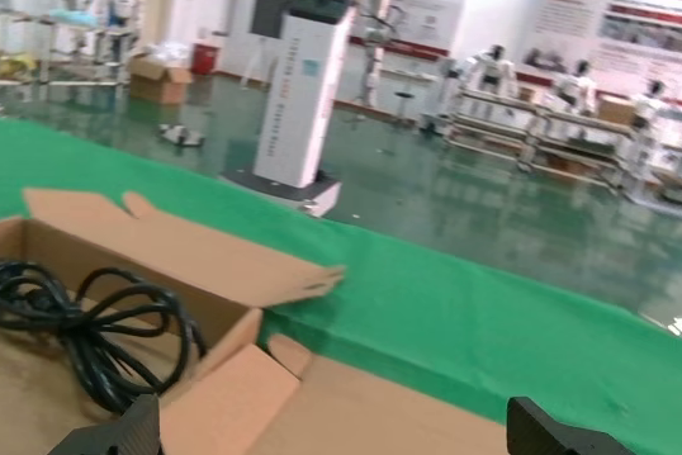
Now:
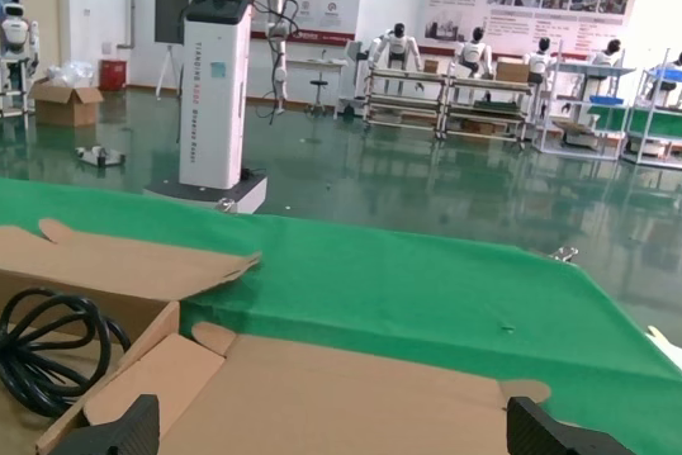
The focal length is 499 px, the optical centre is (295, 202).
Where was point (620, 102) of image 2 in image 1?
out of view
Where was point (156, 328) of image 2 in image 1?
[235, 336]
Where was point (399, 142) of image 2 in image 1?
[478, 168]
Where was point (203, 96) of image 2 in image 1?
[291, 92]
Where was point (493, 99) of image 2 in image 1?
[588, 138]
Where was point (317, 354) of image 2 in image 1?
[400, 395]
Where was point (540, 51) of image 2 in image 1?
[649, 94]
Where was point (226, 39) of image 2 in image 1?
[323, 38]
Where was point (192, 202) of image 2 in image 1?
[268, 196]
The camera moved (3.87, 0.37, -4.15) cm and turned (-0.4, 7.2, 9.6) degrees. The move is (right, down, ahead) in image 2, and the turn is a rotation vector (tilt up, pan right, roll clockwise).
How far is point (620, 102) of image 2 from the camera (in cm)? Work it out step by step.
In image 1: out of view, so can't triangulate
Depth ≈ 549.9 cm
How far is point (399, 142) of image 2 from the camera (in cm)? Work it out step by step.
In image 1: (478, 168)
Lens distortion: small
Corrected for the turn = (478, 168) rotated by (0.4, -7.2, -9.6) degrees = (402, 142)
Shift in x = 402 − 399 = 3 px, too small to triangulate
Depth ≈ 575.1 cm
